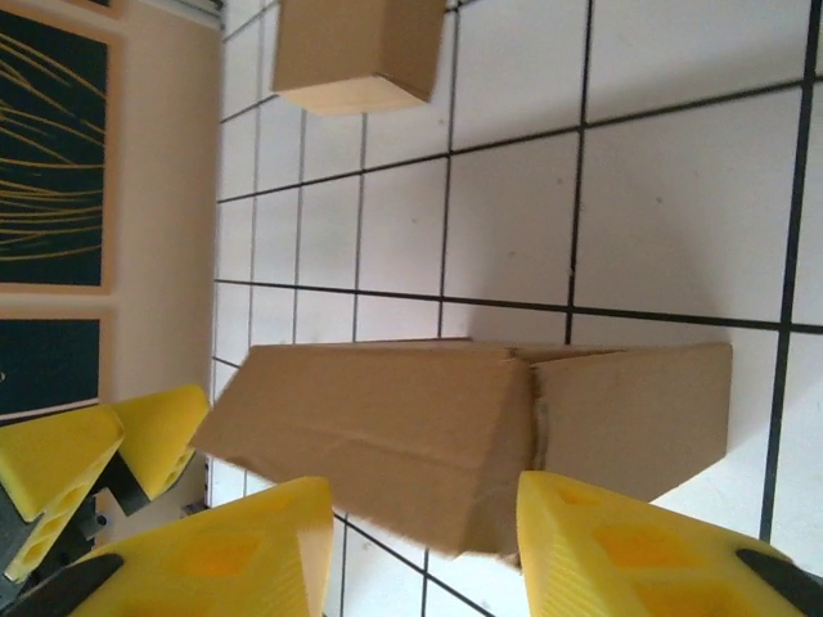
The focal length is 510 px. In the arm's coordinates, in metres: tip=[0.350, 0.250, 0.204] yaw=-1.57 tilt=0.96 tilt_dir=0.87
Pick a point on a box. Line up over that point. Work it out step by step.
Box: at (425, 431)
Going straight down, the gripper lands at: (605, 451)
Error right in the picture ≈ -0.027 m
Error up in the picture ≈ 0.008 m
Picture right, in the arm's axes = (cos(yaw), sin(yaw)) = (cos(-1.57), sin(-1.57)) = (0.001, -1.000)
Picture up, in the arm's axes = (-sin(yaw), cos(yaw)) = (1.000, 0.001)
Move = error right × picture right + error up × picture up = -0.027 × (0.001, -1.000) + 0.008 × (1.000, 0.001) = (0.008, 0.027) m
Goal = tip + move = (0.350, 0.250) + (0.008, 0.027) = (0.358, 0.277) m
Length of the move = √(0.008² + 0.027²) = 0.028 m
Lined up before moving (within 0.02 m)? 0.028 ≥ 0.02, so no
